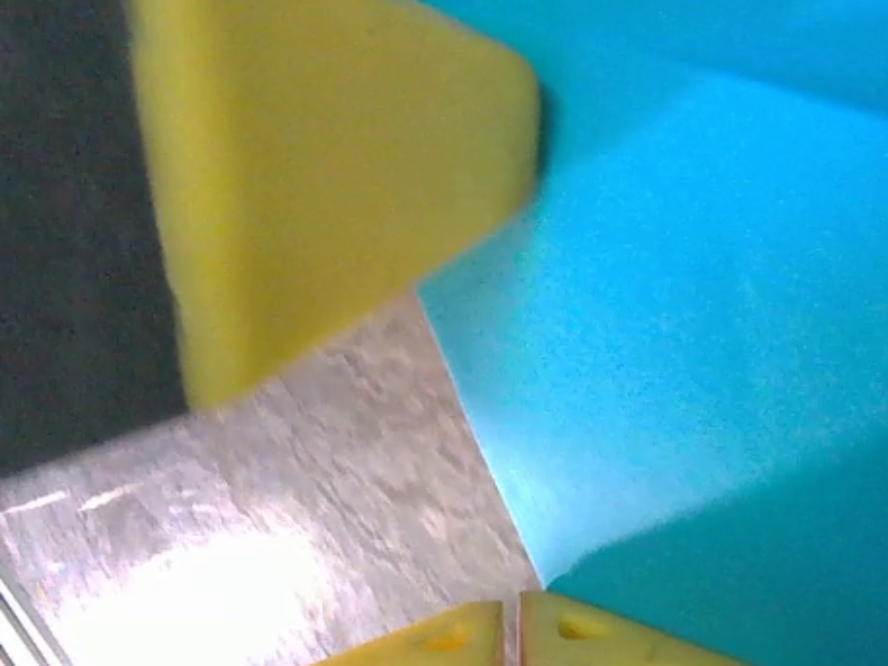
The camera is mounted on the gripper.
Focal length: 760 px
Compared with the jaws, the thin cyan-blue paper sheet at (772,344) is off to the right.
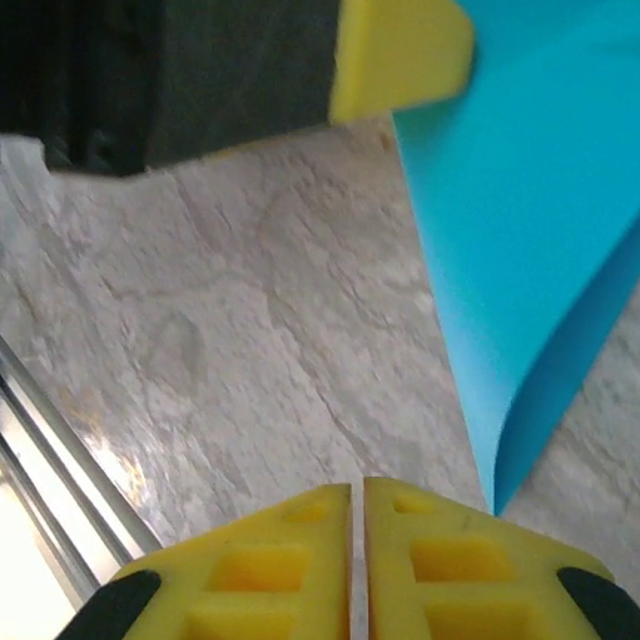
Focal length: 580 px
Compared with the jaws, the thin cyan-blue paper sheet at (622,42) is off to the right.
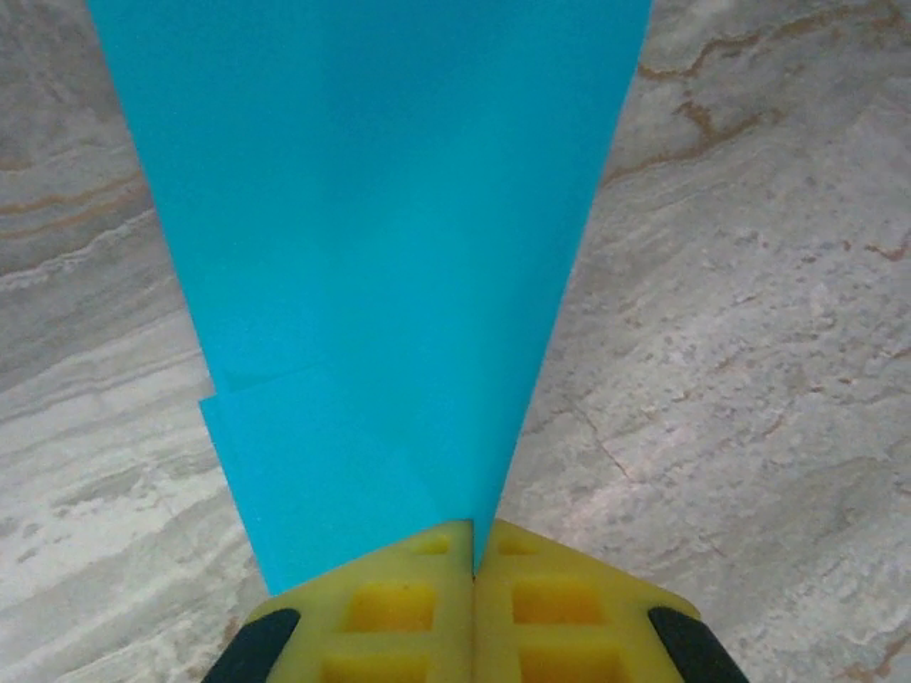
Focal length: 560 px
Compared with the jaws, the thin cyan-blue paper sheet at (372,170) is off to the left.
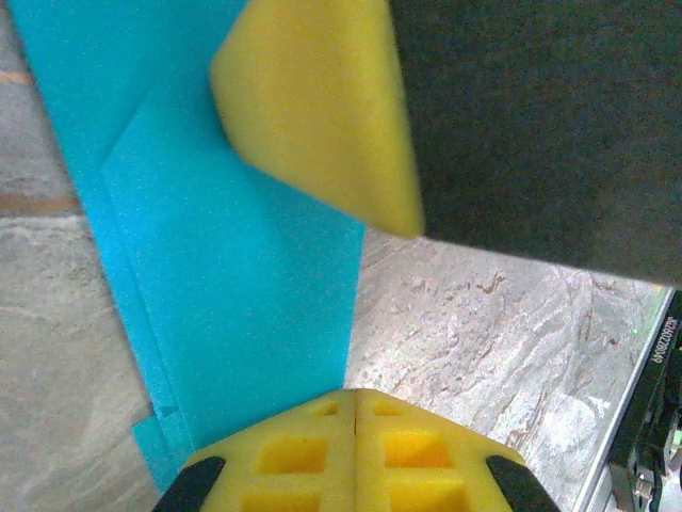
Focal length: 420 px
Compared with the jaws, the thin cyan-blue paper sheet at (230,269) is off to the left.
